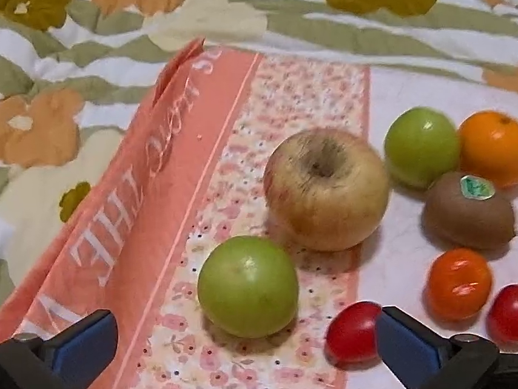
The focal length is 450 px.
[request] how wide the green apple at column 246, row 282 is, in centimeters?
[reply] 5.1
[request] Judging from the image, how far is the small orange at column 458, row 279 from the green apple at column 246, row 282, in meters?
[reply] 0.113
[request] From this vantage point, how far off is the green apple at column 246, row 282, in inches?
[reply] 8.5
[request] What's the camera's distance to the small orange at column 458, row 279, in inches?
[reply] 8.7
